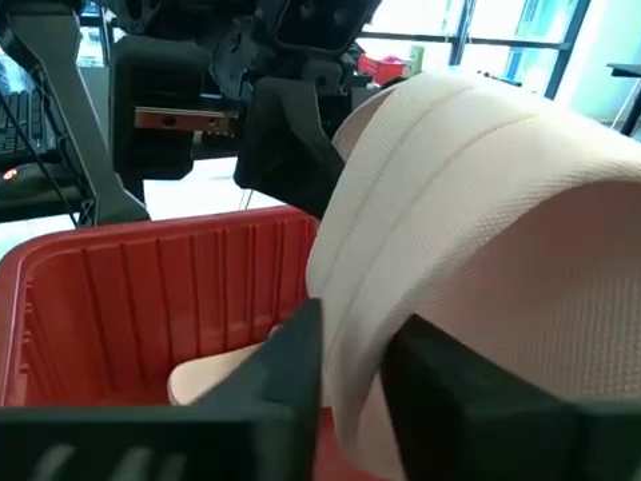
Q1. Please tell me the depth of the spot at pixel (486, 440) as seen from the camera. Report lengths in cm. Answer in JSON.
A1. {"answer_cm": 5.2}

Q2. Give me the range from the camera to the spot at pixel (106, 231). Report lengths in cm. Answer in JSON.
A2. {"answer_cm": 38.3}

Q3. Tell me if the spot at pixel (195, 293) is beyond 20 cm from the camera. Answer in JSON.
A3. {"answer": true}

Q4. The spot at pixel (461, 114) or the spot at pixel (3, 166): which one is farther away from the camera? Answer in JSON.
A4. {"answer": "spot at pixel (3, 166)"}

Q5. The spot at pixel (610, 259) — depth in cm? Answer in JSON.
A5. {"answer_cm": 12.5}

Q6. How far apart are the spot at pixel (106, 231) and the spot at pixel (195, 293) in real space, point to point in cm? Answer in JSON.
A6. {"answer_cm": 10.8}

Q7. Looking at this photo, what's the depth of the spot at pixel (409, 120) in cm? Answer in JSON.
A7. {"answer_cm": 12.0}

